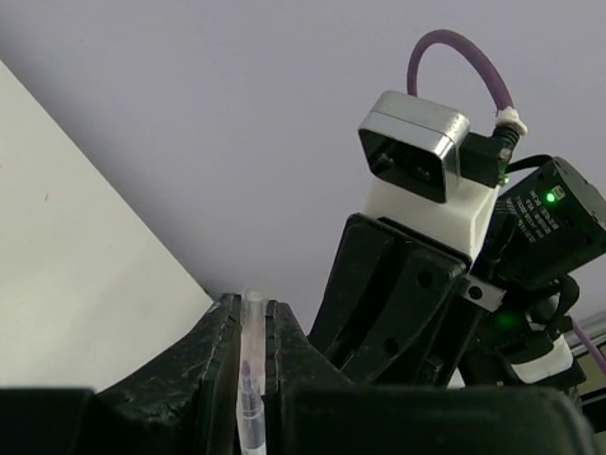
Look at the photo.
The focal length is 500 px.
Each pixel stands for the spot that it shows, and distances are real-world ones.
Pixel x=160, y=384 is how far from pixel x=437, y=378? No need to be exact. 8 inches.
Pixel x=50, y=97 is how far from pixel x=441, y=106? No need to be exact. 28 inches.
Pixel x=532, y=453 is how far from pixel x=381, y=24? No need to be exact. 27 inches.
